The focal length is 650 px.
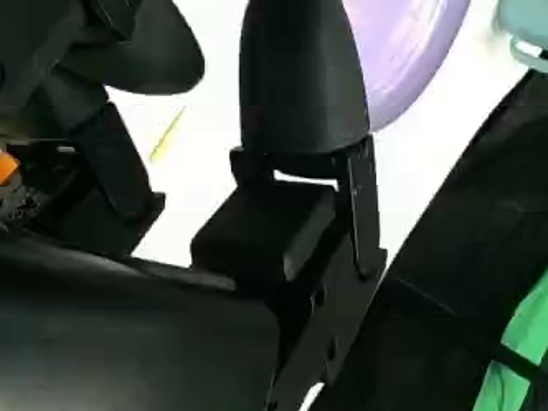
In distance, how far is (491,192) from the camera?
0.954 meters

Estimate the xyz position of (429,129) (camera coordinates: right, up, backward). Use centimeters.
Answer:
(13.7, 6.7, -56.1)

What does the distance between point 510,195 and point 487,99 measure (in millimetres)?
337

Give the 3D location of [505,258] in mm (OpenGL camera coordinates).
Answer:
(323, -73, -897)

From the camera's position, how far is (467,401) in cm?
82.6

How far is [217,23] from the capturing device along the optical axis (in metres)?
0.304

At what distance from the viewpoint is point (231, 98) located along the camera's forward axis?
33.8cm

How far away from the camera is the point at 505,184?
3.126 feet

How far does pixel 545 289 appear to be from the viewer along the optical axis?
87.1cm

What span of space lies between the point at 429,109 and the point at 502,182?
465mm

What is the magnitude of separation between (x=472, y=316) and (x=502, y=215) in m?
0.160

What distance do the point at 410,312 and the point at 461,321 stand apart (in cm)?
7.1

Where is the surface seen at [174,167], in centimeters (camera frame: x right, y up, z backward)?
(-5.0, 1.9, -32.6)

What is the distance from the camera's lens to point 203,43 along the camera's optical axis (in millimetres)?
303

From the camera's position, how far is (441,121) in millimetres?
574

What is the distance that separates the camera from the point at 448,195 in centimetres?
97.2

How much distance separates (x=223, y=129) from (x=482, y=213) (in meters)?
0.687
